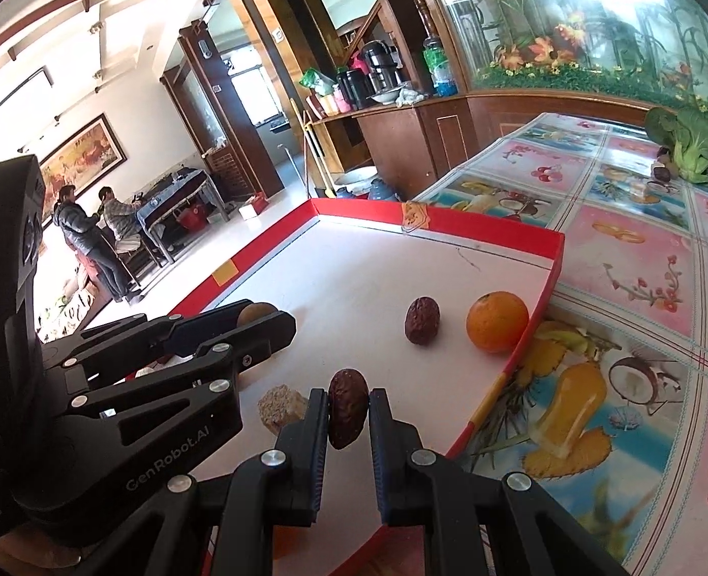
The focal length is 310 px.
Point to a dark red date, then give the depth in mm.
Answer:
(347,410), 107 mm

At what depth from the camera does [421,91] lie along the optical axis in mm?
1218

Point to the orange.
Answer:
[497,322]

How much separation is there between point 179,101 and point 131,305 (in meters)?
2.985

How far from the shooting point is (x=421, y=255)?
224 millimetres

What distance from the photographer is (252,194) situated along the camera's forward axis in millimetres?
3472

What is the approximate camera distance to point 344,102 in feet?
4.757

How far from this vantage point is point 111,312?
8.957 feet

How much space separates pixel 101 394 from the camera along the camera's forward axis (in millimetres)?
72

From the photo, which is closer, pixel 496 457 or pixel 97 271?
pixel 496 457

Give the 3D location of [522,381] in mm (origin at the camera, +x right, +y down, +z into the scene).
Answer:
(85, 45, 136)

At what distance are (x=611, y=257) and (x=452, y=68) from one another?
1.313 meters

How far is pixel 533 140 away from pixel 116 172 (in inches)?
192.40

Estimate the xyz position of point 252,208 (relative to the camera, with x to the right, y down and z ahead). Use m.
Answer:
(-1.025, -0.819, 3.012)

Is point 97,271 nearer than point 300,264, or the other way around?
point 300,264

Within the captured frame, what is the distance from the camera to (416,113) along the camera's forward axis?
1.206 m

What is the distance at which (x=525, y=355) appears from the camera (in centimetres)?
14.7

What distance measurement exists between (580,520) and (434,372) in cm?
10.1

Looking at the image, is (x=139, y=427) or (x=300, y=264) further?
(x=300, y=264)
